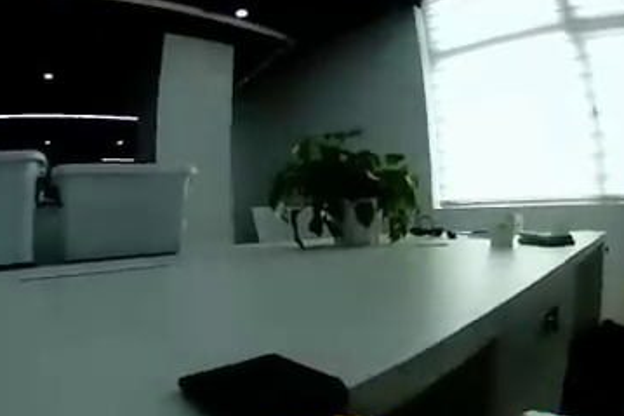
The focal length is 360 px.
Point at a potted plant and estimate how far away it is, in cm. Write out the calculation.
Position in the image: (355, 192)
Edges: (271, 190), (415, 186)
Size in pixels = √((415 - 271)² + (190 - 186)²) = 144 px
True size ≈ 40.6 cm
Distance from the camera = focal length · true size / size in pixels = 360 · 40.6 / 144 = 101.5 cm
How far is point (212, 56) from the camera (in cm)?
330.9
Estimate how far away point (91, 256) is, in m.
0.805
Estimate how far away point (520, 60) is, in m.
2.079
